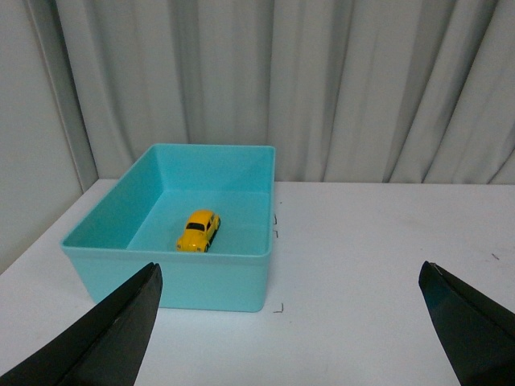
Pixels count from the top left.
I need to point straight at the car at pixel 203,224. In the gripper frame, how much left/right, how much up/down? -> In the gripper frame, pointing the fingers straight at the car at pixel 203,224 calls for a shift of 8.8 cm to the left and 20.2 cm down.
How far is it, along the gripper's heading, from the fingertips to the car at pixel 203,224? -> Moving straight along its axis, the tool tip reaches the level of the car at pixel 203,224 after 31.2 cm.
